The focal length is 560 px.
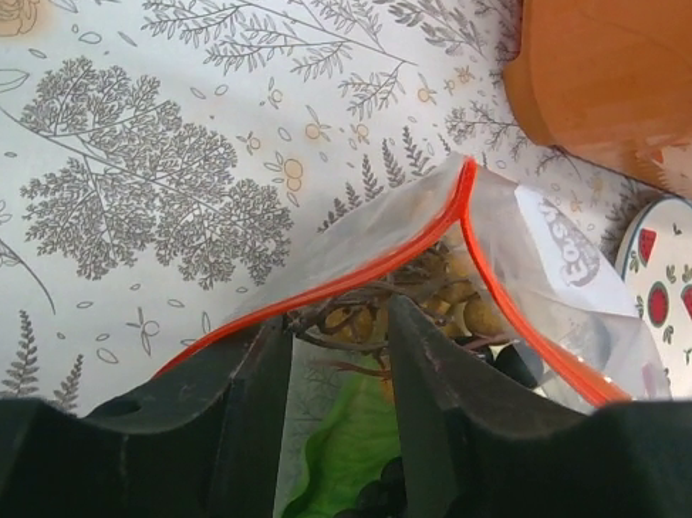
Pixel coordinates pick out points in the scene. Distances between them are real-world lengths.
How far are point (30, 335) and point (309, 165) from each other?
15.1 cm

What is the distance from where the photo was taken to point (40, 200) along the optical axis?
0.710ft

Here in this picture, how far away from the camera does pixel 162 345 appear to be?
246mm

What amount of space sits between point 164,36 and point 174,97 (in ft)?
0.090

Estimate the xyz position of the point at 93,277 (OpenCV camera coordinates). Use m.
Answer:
(-0.104, 0.008, 0.228)

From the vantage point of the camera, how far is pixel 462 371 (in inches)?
3.64

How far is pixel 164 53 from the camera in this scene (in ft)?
0.803

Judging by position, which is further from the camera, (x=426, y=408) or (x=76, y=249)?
(x=76, y=249)

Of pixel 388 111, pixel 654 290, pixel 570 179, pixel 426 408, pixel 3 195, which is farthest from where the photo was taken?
pixel 654 290

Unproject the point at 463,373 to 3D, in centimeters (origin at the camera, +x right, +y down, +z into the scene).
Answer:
(1.9, 1.9, 9.1)

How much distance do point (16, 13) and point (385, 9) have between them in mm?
196

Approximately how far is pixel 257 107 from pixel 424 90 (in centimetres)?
11.8

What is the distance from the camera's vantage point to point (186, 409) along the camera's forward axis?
7.4cm

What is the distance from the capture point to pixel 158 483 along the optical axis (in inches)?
1.97

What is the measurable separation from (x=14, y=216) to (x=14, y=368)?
5.8 cm

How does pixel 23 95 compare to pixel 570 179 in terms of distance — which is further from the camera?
pixel 570 179

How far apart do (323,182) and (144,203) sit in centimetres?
9.6

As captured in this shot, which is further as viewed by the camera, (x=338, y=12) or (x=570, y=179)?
(x=570, y=179)

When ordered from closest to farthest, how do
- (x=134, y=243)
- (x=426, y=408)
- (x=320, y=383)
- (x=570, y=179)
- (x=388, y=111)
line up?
1. (x=426, y=408)
2. (x=134, y=243)
3. (x=320, y=383)
4. (x=388, y=111)
5. (x=570, y=179)

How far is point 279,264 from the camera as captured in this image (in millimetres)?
281

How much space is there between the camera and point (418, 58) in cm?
33.9

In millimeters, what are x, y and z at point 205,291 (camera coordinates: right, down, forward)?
(-65, 15, 257)

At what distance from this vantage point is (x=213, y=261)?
260mm
